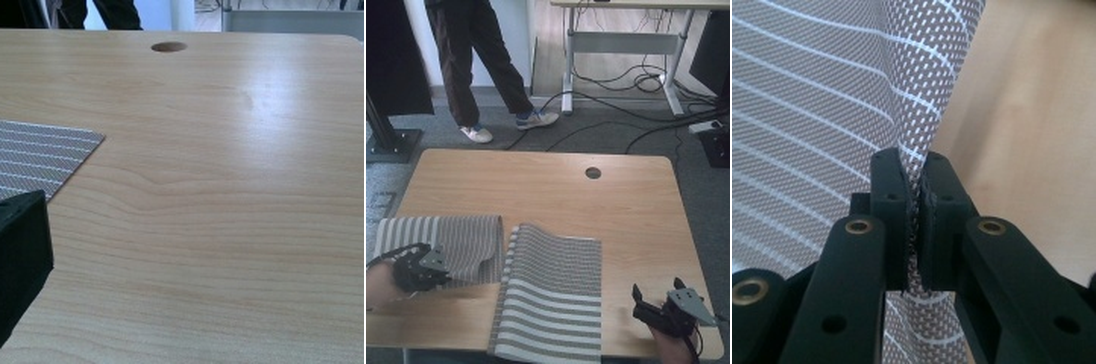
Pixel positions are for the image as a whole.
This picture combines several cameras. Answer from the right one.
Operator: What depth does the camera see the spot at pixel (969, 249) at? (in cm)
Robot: Approximately 7.5 centimeters.
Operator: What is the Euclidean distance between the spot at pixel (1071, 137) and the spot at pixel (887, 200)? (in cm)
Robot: They're about 11.0 centimeters apart.
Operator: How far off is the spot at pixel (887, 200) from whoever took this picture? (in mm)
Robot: Its depth is about 82 millimeters.
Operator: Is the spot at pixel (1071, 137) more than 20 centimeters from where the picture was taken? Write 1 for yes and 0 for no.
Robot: 0
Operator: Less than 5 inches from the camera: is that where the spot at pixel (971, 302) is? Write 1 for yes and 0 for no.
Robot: 1
